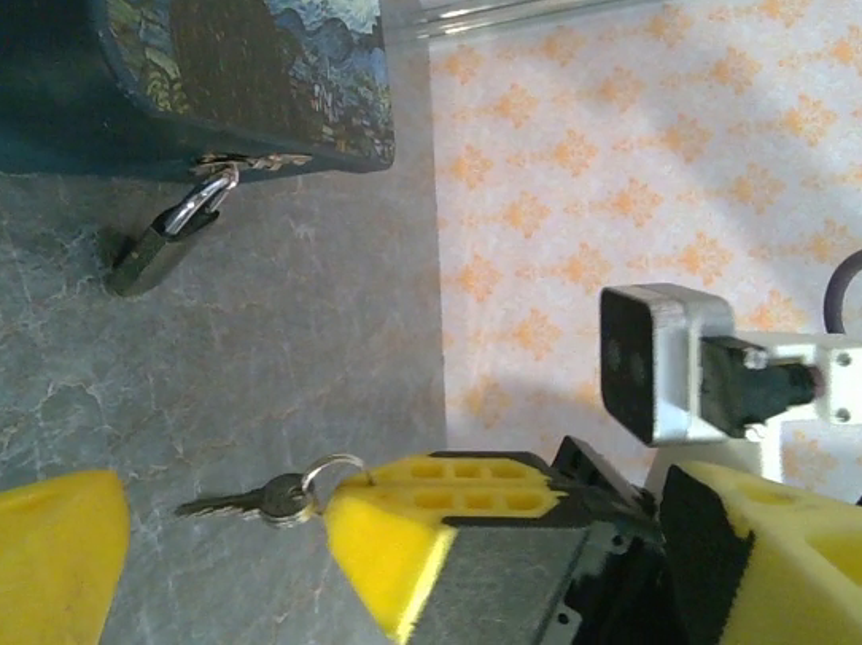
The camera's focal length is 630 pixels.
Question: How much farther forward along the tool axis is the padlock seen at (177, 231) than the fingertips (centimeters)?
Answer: Around 10.1 centimetres to go.

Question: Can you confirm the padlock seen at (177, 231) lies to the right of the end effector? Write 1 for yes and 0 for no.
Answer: 0

